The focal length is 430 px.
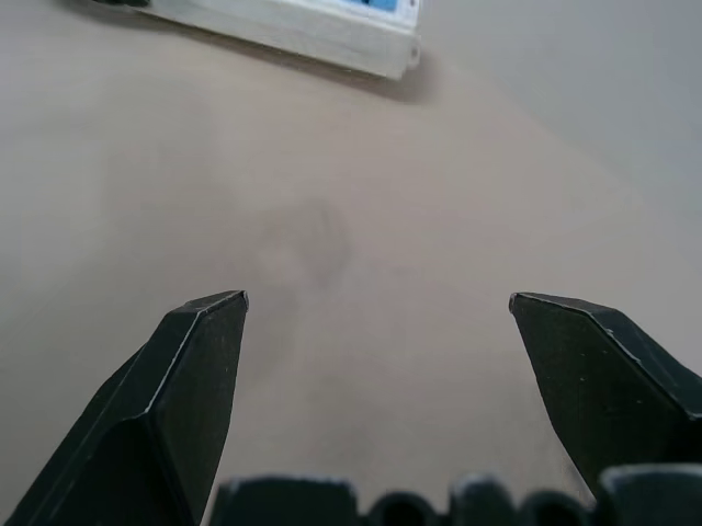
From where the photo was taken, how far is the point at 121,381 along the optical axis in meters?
0.062

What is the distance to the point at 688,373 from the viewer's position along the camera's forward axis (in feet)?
0.203

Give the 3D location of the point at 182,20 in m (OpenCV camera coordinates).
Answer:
(-0.099, -0.148, 0.262)

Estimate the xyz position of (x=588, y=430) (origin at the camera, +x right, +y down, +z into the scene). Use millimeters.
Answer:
(42, 29, 74)

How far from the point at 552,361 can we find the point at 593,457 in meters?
0.019

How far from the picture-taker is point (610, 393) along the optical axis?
0.068 metres

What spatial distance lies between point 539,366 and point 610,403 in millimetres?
23

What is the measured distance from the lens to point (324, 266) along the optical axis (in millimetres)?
218

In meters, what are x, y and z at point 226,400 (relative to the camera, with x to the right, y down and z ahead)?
(-0.024, 0.028, 0.089)

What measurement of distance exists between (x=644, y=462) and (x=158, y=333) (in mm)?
77

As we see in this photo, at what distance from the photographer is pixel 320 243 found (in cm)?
22.6

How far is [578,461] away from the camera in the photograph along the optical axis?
7.7cm

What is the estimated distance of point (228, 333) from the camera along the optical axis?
9.2 centimetres

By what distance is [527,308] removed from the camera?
0.096 m

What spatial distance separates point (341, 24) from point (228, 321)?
22.2cm

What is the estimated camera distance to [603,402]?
2.75 inches

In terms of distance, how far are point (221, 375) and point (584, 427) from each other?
0.221 ft
